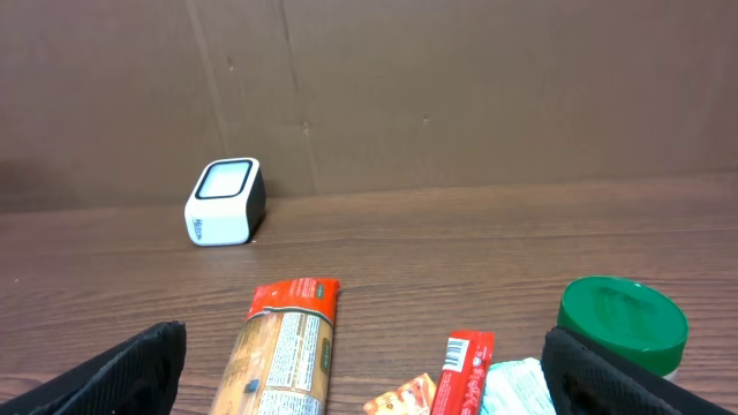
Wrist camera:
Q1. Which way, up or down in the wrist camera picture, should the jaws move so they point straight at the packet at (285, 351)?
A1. down

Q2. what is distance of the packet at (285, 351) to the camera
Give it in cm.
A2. 29

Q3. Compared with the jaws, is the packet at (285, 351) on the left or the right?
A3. left

